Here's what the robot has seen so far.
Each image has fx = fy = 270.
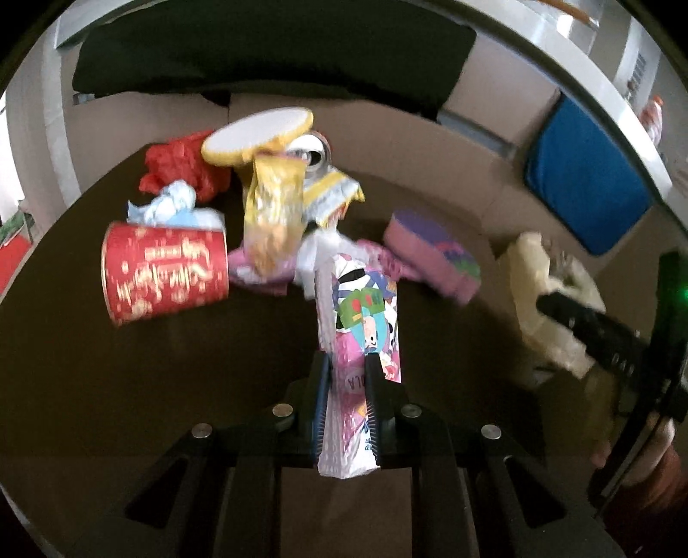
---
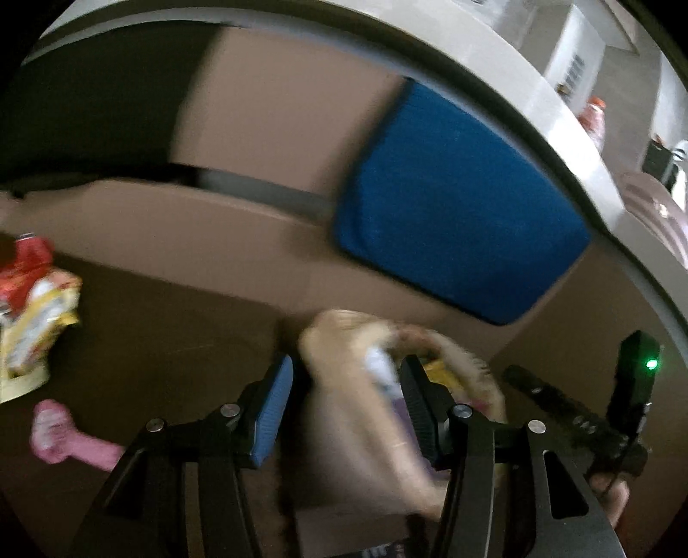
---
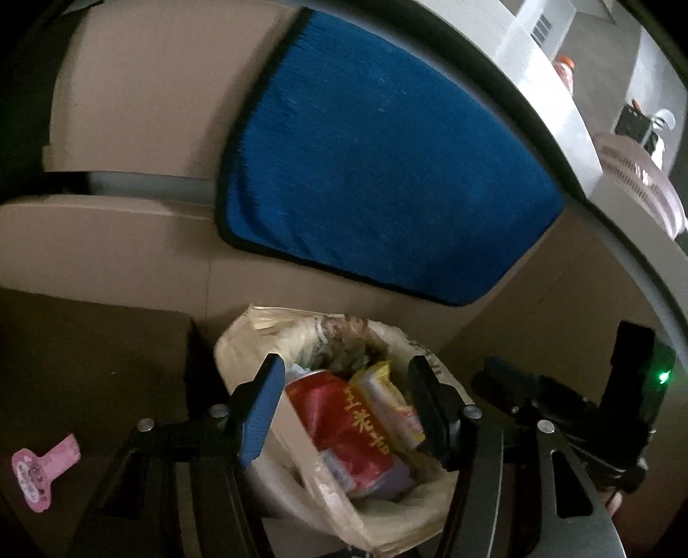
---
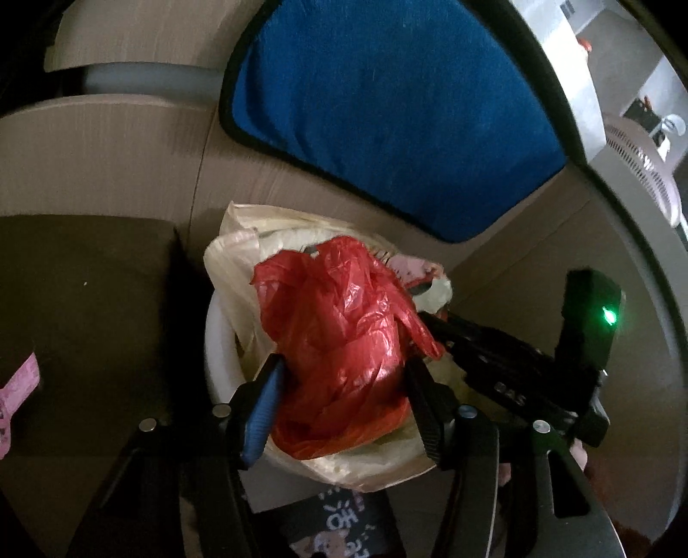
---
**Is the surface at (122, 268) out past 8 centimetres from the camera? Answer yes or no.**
Yes

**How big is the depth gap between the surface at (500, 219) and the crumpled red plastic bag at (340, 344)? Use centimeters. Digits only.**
24.0

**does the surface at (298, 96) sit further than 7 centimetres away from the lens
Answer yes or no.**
Yes

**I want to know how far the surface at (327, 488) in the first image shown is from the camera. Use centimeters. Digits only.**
12.4

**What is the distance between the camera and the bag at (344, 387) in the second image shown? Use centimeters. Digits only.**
20.6

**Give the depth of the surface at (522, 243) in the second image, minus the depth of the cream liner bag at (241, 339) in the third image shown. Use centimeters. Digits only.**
7.6

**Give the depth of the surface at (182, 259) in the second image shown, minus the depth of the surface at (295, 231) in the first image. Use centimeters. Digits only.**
4.7

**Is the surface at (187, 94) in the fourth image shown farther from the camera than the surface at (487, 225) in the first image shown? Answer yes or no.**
No

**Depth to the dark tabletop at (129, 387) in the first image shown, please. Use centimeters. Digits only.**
12.2

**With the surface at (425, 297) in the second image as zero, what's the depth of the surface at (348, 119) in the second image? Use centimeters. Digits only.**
-14.4

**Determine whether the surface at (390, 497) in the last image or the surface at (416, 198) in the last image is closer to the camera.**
surface at (416, 198) in the last image

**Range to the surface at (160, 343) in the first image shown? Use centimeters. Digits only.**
14.8

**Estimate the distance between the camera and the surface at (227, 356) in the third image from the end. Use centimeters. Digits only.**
22.7

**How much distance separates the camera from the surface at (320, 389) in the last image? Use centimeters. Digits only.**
9.9

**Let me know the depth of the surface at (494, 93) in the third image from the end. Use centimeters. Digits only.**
14.6

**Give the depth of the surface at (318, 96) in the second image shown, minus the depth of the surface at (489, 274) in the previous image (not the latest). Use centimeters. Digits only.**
-15.0

